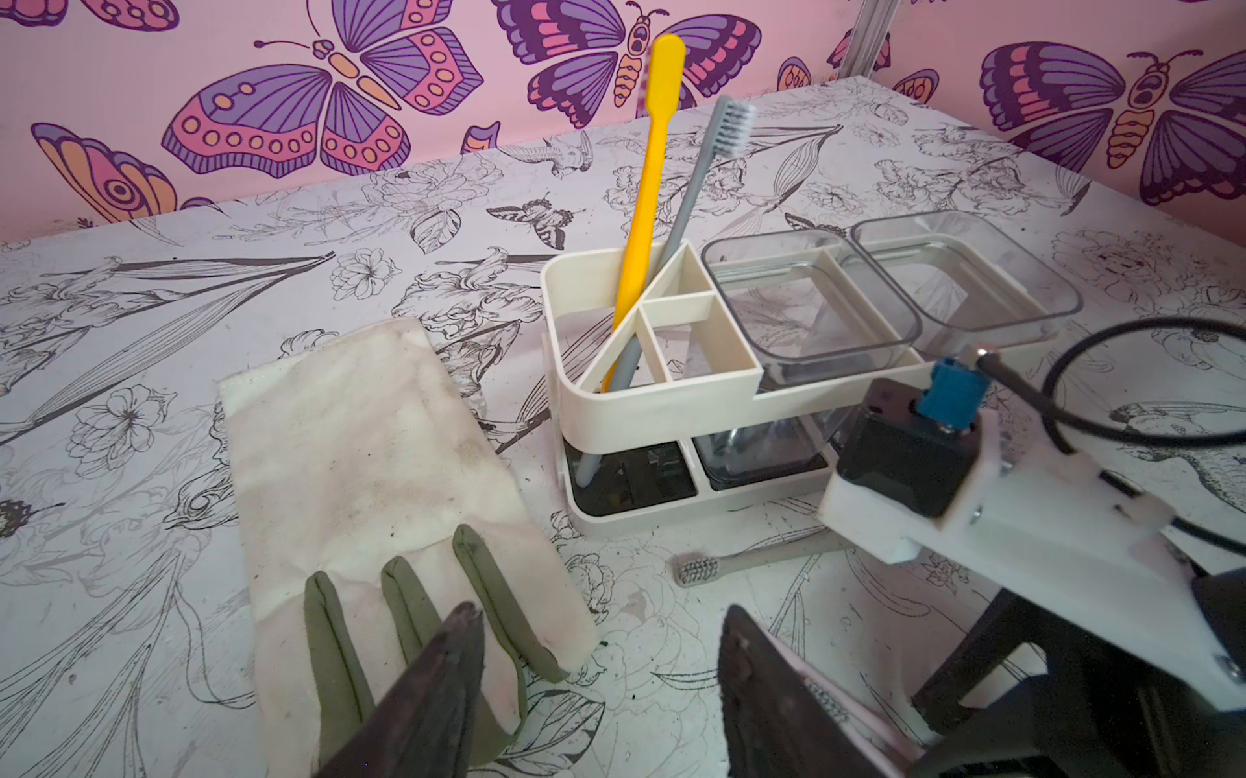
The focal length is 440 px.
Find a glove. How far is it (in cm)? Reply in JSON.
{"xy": [365, 439], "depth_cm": 25.6}
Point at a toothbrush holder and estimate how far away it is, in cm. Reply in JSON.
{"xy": [660, 397], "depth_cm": 14.9}
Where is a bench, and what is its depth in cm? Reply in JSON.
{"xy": [134, 338], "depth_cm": 31.4}
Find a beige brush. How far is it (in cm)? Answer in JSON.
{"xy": [741, 559], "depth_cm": 22.3}
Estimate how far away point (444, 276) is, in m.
0.364
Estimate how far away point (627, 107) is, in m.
0.588
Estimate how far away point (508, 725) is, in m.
0.175
